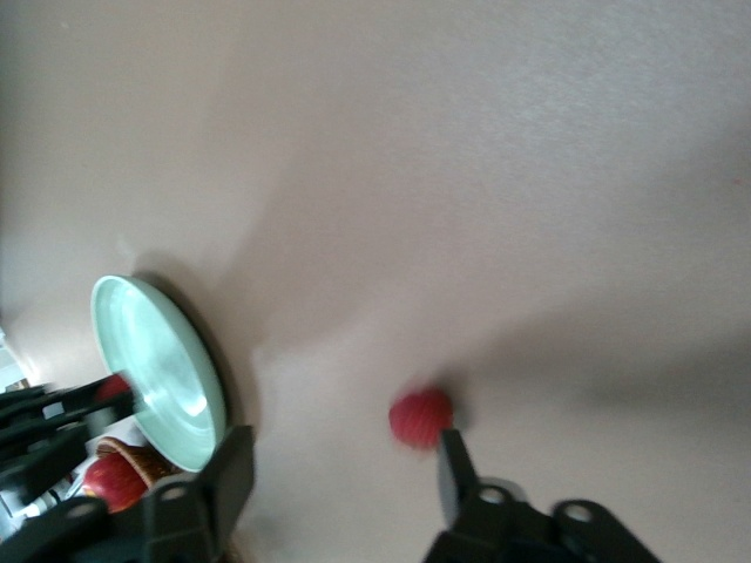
[request] If you push the apple at [110, 477] sideways from its right side, as seen from the camera, does it move away from the gripper or toward the gripper?
A. away from the gripper
B. toward the gripper
[reply] A. away from the gripper
[request] Suppose the apple at [110, 477] stays put and the gripper edges right from the camera's view. Does the gap between them shrink?
A. no
B. yes
[reply] A. no
